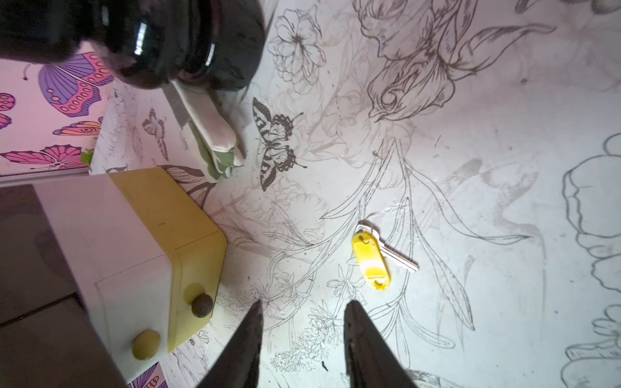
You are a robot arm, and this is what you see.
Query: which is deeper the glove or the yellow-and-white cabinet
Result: the yellow-and-white cabinet
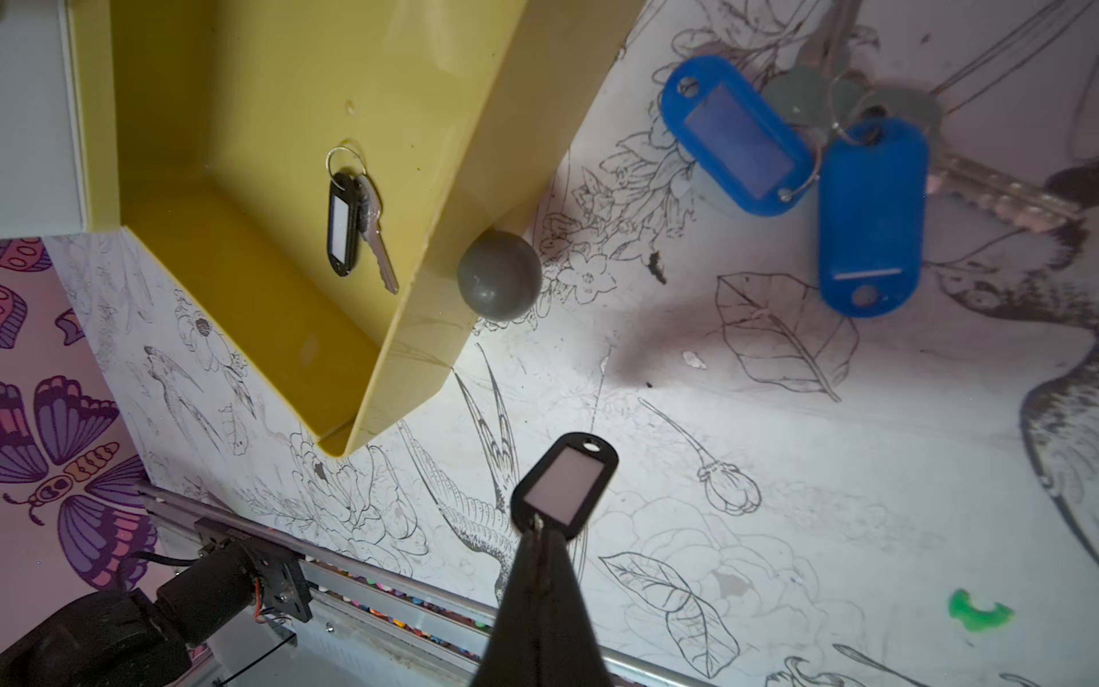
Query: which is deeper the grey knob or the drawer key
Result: the drawer key
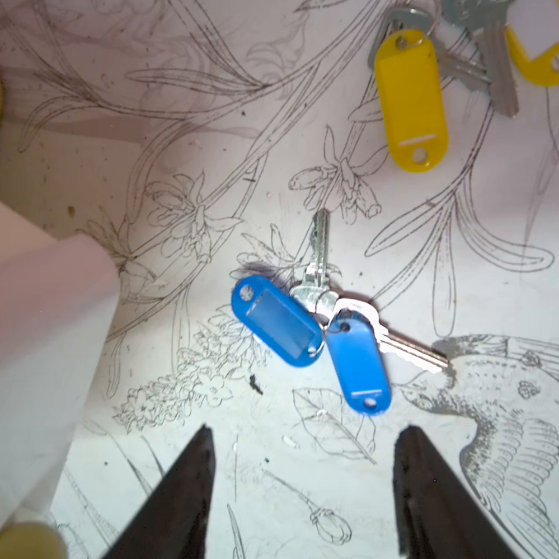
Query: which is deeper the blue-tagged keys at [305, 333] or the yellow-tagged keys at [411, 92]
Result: the blue-tagged keys
